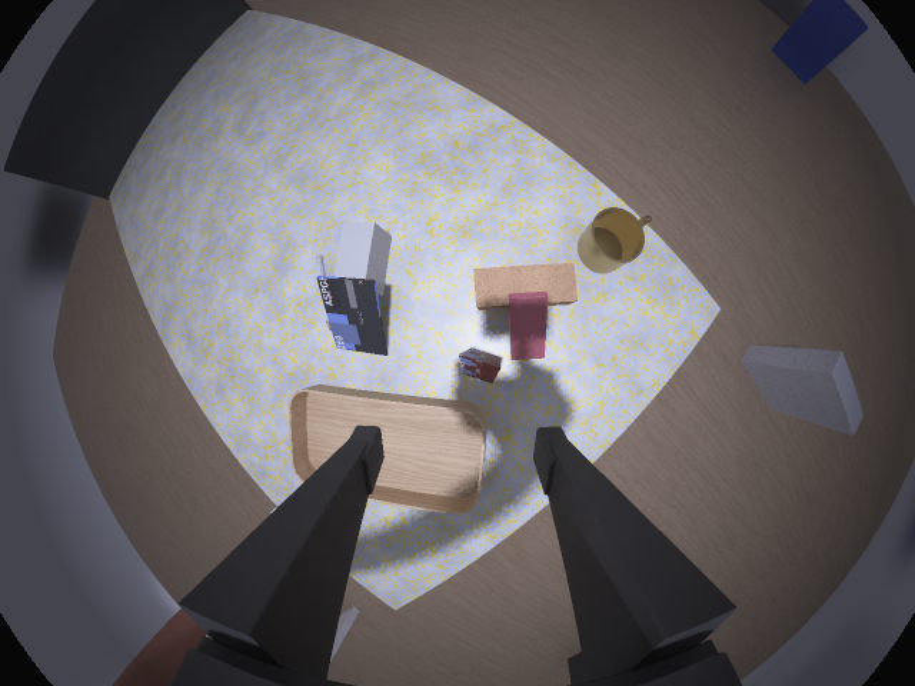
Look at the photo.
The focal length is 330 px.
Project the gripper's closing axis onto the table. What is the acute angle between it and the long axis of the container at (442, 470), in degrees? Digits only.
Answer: 4
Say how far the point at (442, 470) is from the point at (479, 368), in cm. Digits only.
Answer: 20
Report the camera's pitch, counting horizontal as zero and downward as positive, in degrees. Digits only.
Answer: 82
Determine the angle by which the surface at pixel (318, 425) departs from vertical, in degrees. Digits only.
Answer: 90
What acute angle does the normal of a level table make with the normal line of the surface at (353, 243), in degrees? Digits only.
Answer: 0
